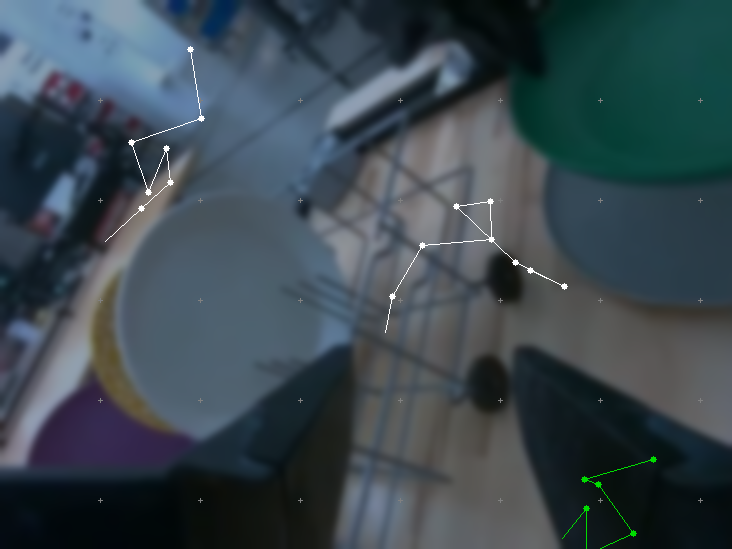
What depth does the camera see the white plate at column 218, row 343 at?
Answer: Roughly 0.439 m.
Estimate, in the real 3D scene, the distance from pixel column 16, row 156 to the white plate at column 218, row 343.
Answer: Roughly 2.863 m.
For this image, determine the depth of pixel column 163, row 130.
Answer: Roughly 5.601 m.
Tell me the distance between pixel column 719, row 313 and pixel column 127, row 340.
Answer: Roughly 0.410 m.
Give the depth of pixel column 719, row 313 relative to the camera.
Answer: Roughly 0.298 m.
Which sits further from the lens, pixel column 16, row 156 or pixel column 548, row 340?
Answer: Pixel column 16, row 156.
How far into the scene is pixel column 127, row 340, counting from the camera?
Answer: Roughly 0.378 m.
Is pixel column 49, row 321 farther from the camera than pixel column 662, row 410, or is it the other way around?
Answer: Pixel column 49, row 321.
